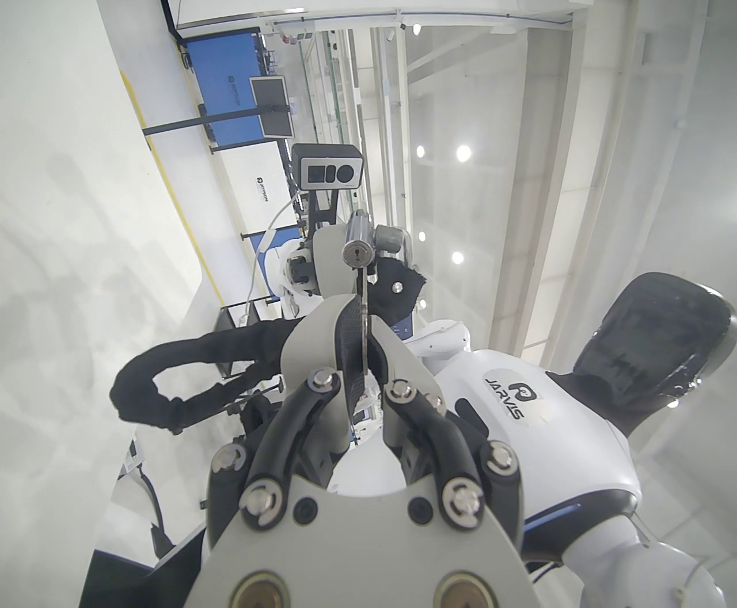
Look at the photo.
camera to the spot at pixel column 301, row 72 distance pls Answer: 145.6 in
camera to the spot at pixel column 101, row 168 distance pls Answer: 13.5 in
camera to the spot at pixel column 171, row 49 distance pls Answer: 98.3 in
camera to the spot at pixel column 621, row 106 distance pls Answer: 88.9 in
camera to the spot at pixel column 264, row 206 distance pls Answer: 137.4 in
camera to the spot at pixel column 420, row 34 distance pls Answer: 132.9 in
